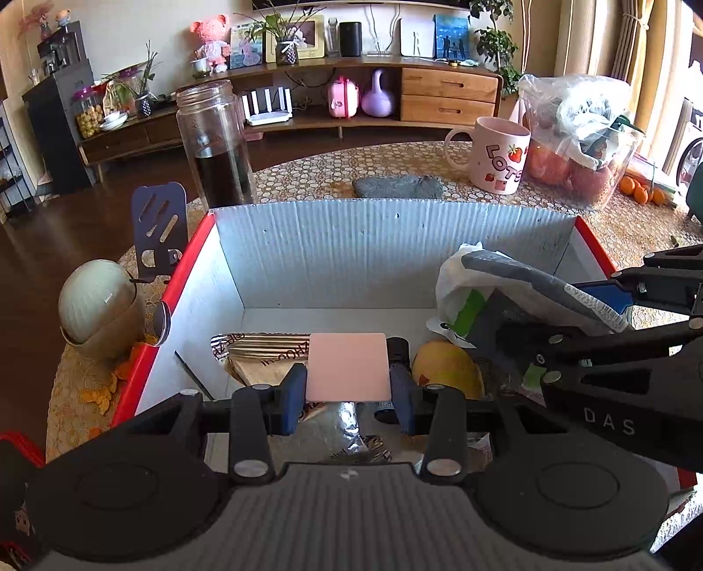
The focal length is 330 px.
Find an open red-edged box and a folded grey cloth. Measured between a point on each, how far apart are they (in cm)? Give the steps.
Open red-edged box: at (396, 246), depth ≈ 23.4 cm
Folded grey cloth: at (397, 186), depth ≈ 40.9 cm
Gap in the image plane ≈ 10.9 cm
Depth gap = 40.9 - 23.4 = 17.5 cm
Total distance = √(gap in the image plane² + depth gap²) = √(10.9² + 17.5²) = 20.6 cm
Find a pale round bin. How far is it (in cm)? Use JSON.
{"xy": [94, 308], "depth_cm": 21.1}
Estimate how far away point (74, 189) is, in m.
1.649
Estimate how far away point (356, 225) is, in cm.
22.3
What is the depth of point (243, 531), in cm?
4.2
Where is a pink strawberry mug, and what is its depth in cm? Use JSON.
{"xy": [497, 155], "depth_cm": 37.6}
